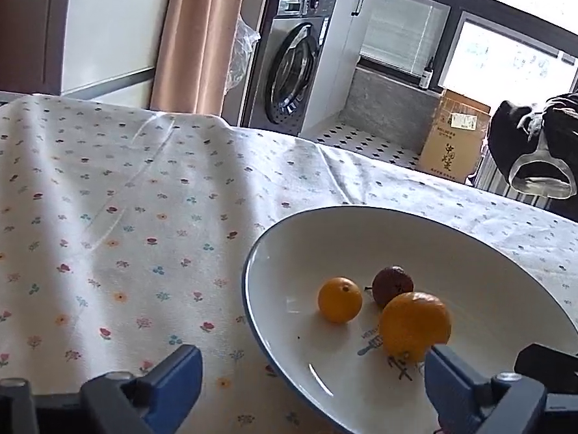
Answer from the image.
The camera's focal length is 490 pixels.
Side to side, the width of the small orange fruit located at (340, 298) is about 2.5 cm.
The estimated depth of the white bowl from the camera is 25.0 cm.
